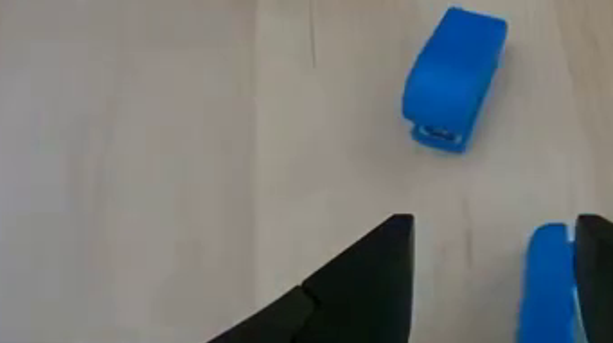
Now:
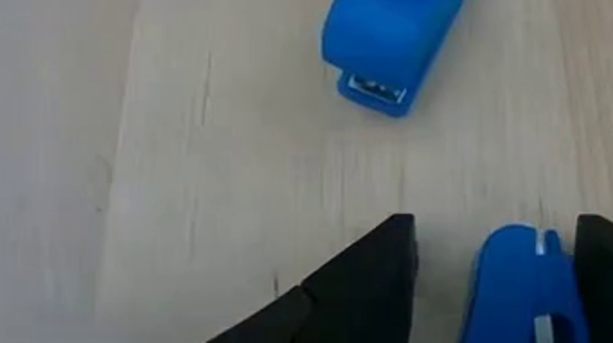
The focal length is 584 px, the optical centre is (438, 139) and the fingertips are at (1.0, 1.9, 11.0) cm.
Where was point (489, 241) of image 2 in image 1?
[534, 236]
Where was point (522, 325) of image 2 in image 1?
[561, 293]
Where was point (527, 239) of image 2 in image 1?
[561, 232]
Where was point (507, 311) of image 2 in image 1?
[550, 284]
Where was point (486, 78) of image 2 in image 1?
[520, 118]
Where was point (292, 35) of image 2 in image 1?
[374, 101]
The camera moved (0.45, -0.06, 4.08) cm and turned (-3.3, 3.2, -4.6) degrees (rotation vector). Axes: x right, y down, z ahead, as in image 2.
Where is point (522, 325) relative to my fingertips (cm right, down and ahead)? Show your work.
In image 1: (561, 293)
Lens distortion: small
Corrected for the turn = (561, 293) rotated by (3.3, -3.2, 4.6) degrees = (515, 264)
Disparity in y = 264 - 325 = -61 px
Pixels from centre = 264 - 139 = 125 px
Depth = (focal length * move down - pixels from centre * move ahead) / disparity = (584 * (-0.06) - 125 * 4.08) / (-61) = (-35.04 - 510) / (-61) = -545.04 / (-61) = 8.9 cm
Right of the camera = (x - centre x) * depth / focal length = (522 - 438) * 8.9 / 584 = 1.3 cm
Down from the camera = (y - centre y) * depth / focal length = (325 - 139) * 8.9 / 584 = 2.8 cm
Offset = (right, down, depth) - fingertips = (1.3, 2.8, 8.9) - (1.0, 1.9, 11.0) = (0.3, 0.9, -2.1) cm
If I closed now, would that point be between the fingertips? yes
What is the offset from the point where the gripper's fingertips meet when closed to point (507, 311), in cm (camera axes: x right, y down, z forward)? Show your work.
In image 1: (550, 284)
Lens distortion: small
Corrected for the turn = (550, 284) rotated by (3.3, -3.2, 4.6) degrees = (505, 255)
Disparity in y = 255 - 311 = -56 px
Pixels from centre = 255 - 139 = 116 px
Depth = (focal length * move down - pixels from centre * move ahead) / disparity = (584 * (-0.06) - 116 * 4.08) / (-56) = (-35.04 - 473.28) / (-56) = -508.32 / (-56) = 9.1 cm
Right of the camera = (x - centre x) * depth / focal length = (507 - 438) * 9.1 / 584 = 1.1 cm
Down from the camera = (y - centre y) * depth / focal length = (311 - 139) * 9.1 / 584 = 2.7 cm
Offset = (right, down, depth) - fingertips = (1.1, 2.7, 9.1) - (1.0, 1.9, 11.0) = (0.1, 0.8, -1.9) cm
If I closed now, would that point be between the fingertips? yes
